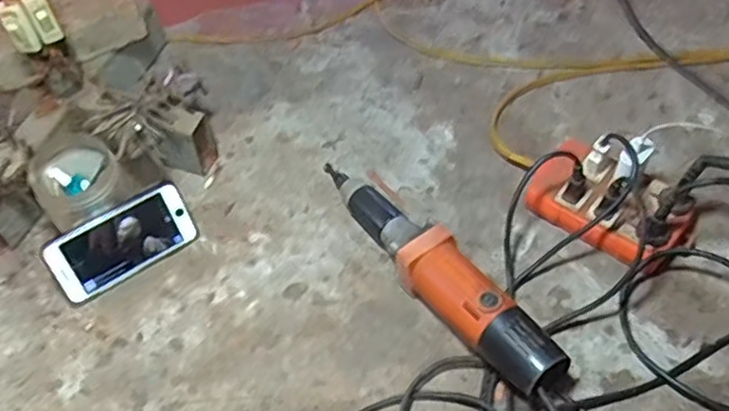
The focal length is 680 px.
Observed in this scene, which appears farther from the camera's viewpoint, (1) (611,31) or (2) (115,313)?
(1) (611,31)

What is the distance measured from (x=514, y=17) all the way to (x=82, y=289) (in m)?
0.75

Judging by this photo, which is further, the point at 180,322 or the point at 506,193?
the point at 506,193

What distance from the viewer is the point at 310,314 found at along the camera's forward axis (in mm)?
747

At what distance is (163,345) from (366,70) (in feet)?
1.62

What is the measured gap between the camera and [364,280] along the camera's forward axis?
777 millimetres

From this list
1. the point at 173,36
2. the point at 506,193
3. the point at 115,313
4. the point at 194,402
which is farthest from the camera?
the point at 173,36

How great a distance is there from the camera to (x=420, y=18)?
109.4 cm

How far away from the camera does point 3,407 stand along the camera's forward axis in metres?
0.69

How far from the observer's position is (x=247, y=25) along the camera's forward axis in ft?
3.65

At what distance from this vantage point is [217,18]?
3.649 ft

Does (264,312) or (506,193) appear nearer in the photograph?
(264,312)

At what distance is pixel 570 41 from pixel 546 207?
0.34 meters

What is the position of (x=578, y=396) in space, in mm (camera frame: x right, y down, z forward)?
(208, 185, 663)

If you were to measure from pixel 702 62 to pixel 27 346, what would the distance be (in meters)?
0.98

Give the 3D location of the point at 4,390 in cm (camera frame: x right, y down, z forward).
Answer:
(-36.9, 19.0, 69.9)

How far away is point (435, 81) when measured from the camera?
98.5cm

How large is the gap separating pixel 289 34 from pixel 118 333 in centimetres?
56.8

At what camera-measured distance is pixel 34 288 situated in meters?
0.78

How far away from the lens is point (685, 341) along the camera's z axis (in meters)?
0.70

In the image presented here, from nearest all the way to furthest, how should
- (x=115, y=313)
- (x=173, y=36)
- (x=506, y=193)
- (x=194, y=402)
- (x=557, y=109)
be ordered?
(x=194, y=402) < (x=115, y=313) < (x=506, y=193) < (x=557, y=109) < (x=173, y=36)

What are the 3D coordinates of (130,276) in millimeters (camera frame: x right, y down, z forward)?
(-271, 81, 788)

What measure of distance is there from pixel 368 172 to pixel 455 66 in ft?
0.79
